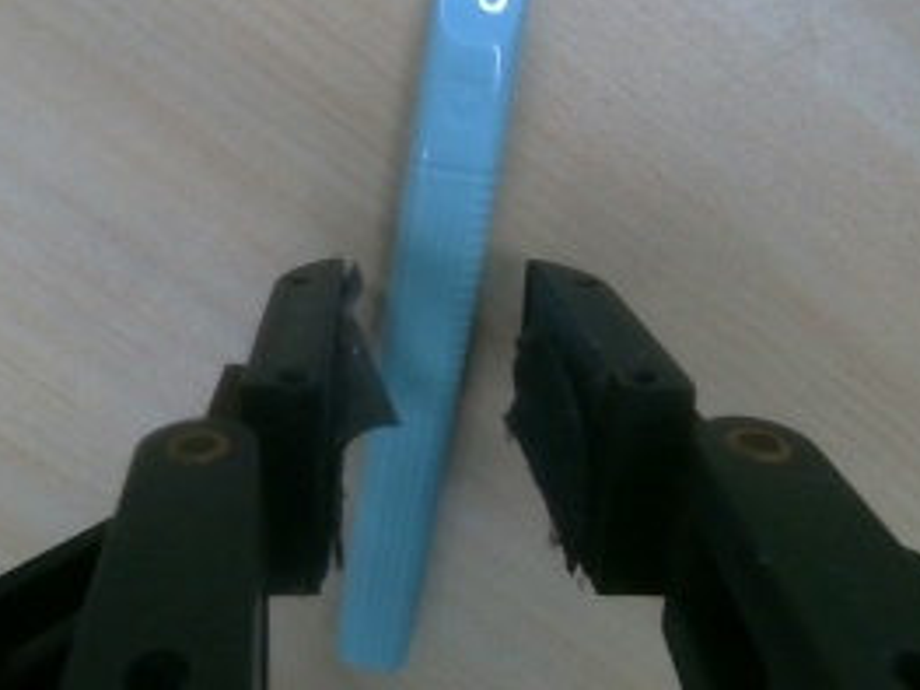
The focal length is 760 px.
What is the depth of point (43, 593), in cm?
6.1
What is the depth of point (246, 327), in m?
0.119
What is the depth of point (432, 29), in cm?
10.3
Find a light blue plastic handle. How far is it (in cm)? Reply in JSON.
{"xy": [466, 82], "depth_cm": 10.4}
